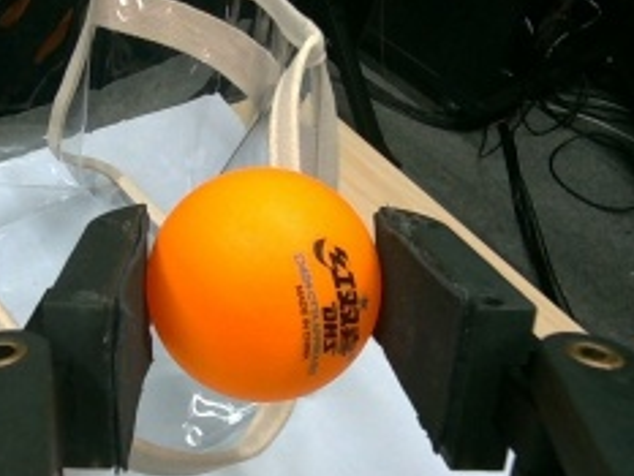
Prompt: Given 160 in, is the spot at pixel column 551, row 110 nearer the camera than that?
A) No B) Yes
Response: B

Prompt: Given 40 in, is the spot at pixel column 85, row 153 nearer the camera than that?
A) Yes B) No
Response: A

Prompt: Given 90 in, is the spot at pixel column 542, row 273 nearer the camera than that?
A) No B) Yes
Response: B

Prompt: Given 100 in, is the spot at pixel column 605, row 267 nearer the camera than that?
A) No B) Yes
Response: B

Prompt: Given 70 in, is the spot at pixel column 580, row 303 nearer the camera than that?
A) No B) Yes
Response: B

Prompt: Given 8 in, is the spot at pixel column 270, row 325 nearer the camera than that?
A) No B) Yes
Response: B

